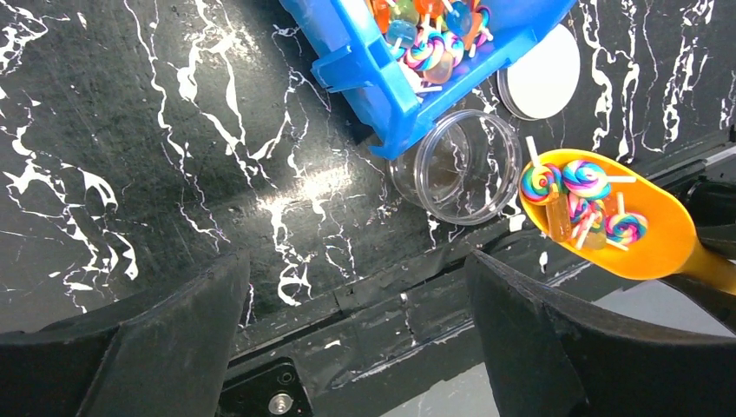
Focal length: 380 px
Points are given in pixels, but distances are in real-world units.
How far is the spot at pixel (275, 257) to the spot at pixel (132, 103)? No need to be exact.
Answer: Close to 14 centimetres.
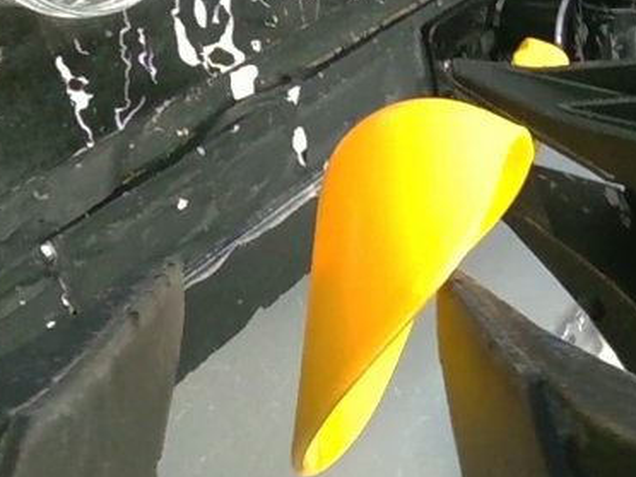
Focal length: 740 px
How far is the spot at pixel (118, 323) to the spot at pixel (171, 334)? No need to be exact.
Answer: Close to 4 centimetres.
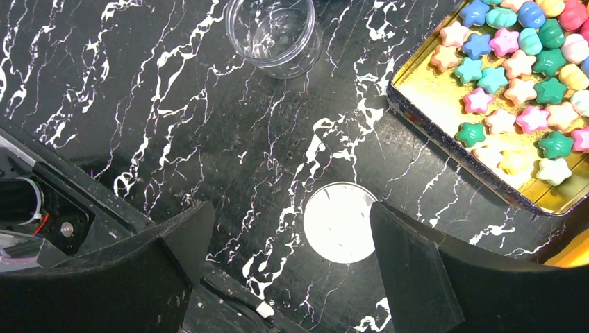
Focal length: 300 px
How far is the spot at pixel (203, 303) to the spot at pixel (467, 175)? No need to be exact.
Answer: Close to 33 centimetres.
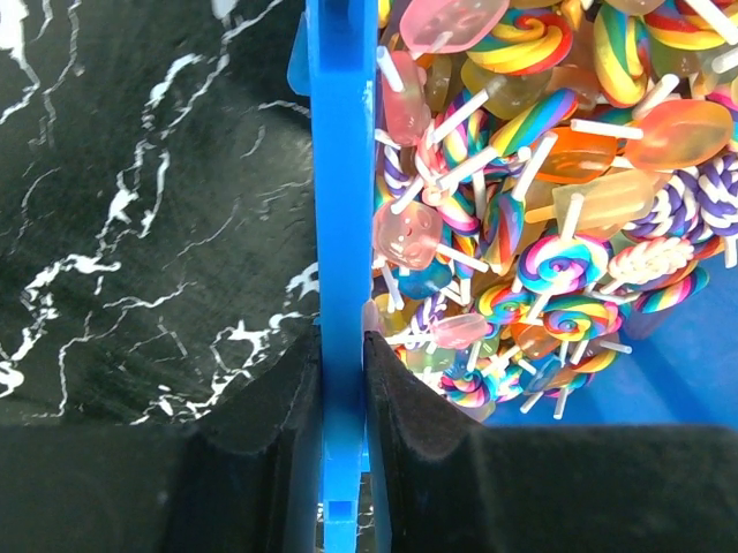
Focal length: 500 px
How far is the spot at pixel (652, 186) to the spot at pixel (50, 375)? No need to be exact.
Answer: Close to 30 centimetres.
